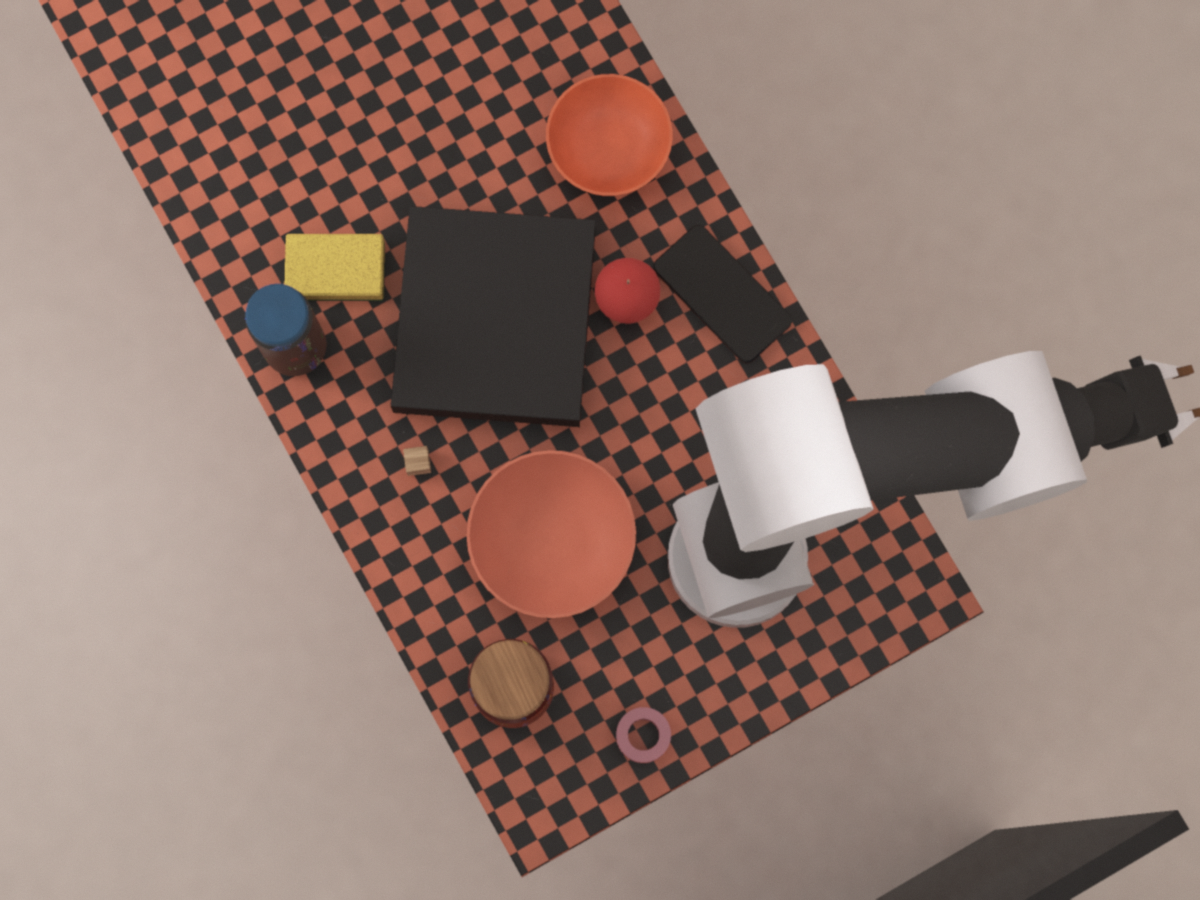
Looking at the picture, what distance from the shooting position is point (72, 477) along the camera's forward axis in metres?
3.140

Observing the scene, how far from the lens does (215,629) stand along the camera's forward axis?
310.4 centimetres

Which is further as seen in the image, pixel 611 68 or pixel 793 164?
pixel 793 164

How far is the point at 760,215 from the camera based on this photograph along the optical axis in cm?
320.7

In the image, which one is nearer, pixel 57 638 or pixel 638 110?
pixel 638 110

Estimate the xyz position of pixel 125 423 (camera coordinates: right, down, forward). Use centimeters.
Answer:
(-64.2, -3.6, 315.3)

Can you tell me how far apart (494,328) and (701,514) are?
1.035 ft

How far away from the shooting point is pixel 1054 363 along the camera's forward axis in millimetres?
3171

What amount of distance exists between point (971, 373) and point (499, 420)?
2.007 ft

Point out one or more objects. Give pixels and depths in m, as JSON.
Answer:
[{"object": "phone", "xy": [722, 294], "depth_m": 2.425}, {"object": "cube", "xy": [417, 460], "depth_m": 2.377}]

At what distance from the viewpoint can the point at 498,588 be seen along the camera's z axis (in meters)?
2.344

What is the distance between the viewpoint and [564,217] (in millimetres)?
2410

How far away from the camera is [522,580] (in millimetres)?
2370

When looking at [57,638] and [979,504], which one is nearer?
[979,504]

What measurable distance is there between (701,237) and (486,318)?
0.798 feet

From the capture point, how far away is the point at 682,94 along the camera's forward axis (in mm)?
3238

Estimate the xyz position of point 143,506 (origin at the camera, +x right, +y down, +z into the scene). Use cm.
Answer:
(-61.4, 7.6, 313.3)

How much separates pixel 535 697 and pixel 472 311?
0.409m
